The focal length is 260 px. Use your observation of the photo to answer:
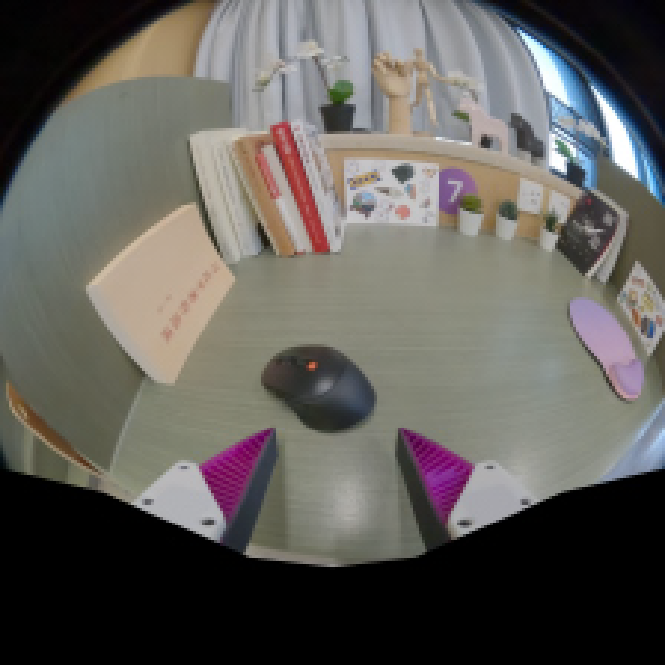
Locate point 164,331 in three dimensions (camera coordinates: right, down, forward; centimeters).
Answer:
(-19.9, -0.1, 26.0)

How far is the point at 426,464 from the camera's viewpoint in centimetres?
10.9

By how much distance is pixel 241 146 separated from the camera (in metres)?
0.31

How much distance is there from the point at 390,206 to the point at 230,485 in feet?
1.89

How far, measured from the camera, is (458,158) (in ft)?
1.41

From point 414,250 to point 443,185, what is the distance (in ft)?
0.69

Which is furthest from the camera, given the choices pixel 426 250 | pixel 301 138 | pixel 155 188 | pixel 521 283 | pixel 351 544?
pixel 426 250

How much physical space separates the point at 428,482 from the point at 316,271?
359mm

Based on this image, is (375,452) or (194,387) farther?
(194,387)

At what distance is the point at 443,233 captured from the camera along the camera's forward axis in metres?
0.50

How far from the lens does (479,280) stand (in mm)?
367

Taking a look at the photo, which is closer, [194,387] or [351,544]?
[351,544]

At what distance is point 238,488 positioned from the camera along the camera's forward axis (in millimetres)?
89

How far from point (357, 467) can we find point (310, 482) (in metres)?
0.04

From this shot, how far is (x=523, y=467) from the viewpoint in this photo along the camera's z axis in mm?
160

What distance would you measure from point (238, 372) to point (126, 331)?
5.46 inches

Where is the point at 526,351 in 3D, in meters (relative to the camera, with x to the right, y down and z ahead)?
(0.241, 0.025, 0.255)

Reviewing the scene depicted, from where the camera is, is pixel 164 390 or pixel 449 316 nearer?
pixel 164 390

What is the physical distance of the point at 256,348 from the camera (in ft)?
0.96

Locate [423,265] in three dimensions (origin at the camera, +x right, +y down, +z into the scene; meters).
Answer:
(0.149, -0.109, 0.403)

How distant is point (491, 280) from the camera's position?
1.208 feet

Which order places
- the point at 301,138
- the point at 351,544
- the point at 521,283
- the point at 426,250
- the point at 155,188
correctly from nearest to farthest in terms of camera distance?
the point at 351,544, the point at 155,188, the point at 301,138, the point at 521,283, the point at 426,250

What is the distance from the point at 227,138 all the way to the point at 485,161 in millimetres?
541
